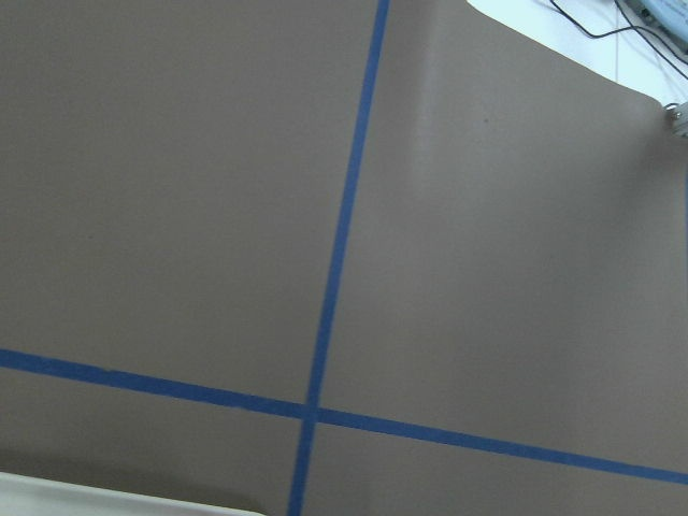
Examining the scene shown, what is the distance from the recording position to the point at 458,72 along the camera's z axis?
461 mm

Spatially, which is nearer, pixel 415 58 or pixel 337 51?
pixel 337 51

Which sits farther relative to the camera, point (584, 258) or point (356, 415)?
point (584, 258)

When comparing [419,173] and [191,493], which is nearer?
[191,493]

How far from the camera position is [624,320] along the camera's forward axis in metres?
0.481

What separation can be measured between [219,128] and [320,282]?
0.133 meters

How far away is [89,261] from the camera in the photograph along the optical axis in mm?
312

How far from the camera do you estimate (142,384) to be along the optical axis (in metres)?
0.310

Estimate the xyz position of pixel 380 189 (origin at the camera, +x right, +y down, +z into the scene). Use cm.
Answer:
(2.9, -5.8, 40.4)

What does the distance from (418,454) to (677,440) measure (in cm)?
28.7

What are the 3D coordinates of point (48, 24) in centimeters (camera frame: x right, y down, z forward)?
(-19.6, -15.7, 33.0)

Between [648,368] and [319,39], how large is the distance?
43.1cm

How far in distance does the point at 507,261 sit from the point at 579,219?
0.340ft

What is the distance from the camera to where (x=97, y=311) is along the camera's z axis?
308 mm

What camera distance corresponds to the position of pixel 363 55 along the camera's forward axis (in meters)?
0.424

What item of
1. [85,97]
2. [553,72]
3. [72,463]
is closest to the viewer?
[72,463]

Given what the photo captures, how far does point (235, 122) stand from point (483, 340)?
26.1 centimetres

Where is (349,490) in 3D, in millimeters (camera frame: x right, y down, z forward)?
(4, 160, 347)

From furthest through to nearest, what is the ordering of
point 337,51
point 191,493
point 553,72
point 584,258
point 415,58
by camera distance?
point 553,72 > point 584,258 > point 415,58 > point 337,51 > point 191,493

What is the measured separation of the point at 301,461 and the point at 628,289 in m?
0.361

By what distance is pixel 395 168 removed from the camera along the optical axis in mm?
413

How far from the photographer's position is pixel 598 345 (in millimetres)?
462

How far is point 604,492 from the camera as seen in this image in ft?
1.416
